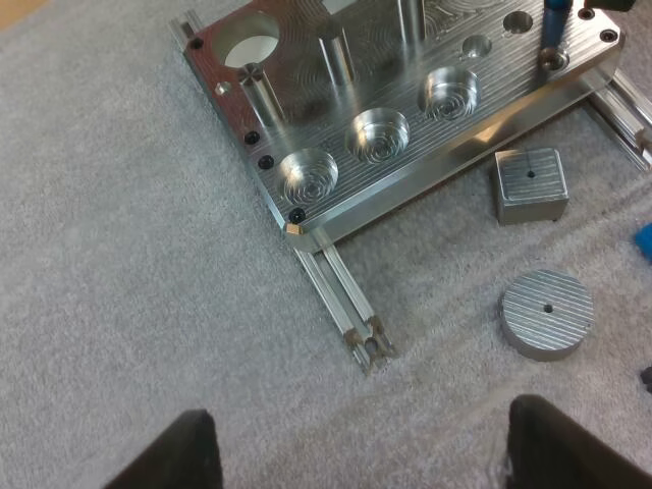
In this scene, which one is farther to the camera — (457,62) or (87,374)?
(87,374)

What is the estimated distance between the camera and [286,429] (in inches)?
15.43

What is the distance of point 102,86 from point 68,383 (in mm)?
253

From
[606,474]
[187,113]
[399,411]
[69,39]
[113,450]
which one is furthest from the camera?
[69,39]

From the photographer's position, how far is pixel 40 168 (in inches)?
20.07

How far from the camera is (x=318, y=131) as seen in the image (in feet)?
1.323

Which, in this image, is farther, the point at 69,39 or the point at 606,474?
the point at 69,39

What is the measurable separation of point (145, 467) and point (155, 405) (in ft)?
1.155

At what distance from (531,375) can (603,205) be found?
124 mm

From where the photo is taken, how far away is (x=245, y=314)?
1.402 ft

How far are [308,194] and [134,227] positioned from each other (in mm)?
157

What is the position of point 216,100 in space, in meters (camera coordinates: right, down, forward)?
(-0.084, -0.107, 0.428)

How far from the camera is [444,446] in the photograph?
0.370m

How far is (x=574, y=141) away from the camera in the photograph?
42.9 centimetres

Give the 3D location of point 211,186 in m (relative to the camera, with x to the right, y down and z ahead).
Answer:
(-0.097, -0.053, 0.472)

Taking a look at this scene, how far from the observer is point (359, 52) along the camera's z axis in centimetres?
42.0

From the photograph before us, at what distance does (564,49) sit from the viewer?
39.0cm

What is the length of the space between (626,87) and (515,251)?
0.131m

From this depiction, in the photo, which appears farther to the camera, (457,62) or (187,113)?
(187,113)

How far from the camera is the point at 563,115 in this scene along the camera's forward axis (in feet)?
1.435

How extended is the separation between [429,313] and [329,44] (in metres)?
0.179

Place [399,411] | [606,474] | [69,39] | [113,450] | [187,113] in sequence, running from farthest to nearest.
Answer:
1. [69,39]
2. [187,113]
3. [113,450]
4. [399,411]
5. [606,474]

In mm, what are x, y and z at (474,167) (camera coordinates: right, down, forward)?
(95, -62, 436)
